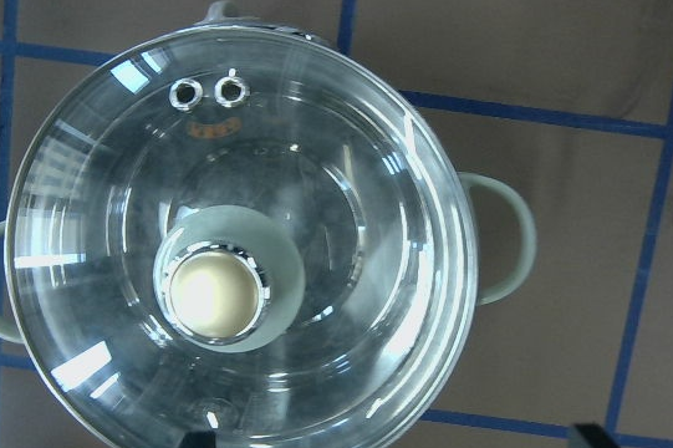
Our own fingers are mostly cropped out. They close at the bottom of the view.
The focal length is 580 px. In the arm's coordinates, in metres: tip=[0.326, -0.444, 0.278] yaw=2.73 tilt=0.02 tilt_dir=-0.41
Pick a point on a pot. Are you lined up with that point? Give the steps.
Pot: at (238, 229)
Going straight down, the gripper lands at: (373, 301)
Offset right in the picture ≈ -0.062 m
Offset up in the picture ≈ 0.049 m
Picture right, in the arm's axes = (cos(yaw), sin(yaw)) = (cos(2.73), sin(2.73)) = (-0.916, 0.400)
Picture up, in the arm's axes = (-sin(yaw), cos(yaw)) = (-0.400, -0.916)
Move = offset right * picture right + offset up * picture up = -0.062 * (-0.916, 0.400) + 0.049 * (-0.400, -0.916) = (0.037, -0.070) m
Target = tip + move = (0.326, -0.444) + (0.037, -0.070) = (0.363, -0.514) m
Distance to move = sqrt(0.037^2 + (-0.070)^2) = 0.079 m
Lined up (within 0.02 m)? 0.079 >= 0.02, so no
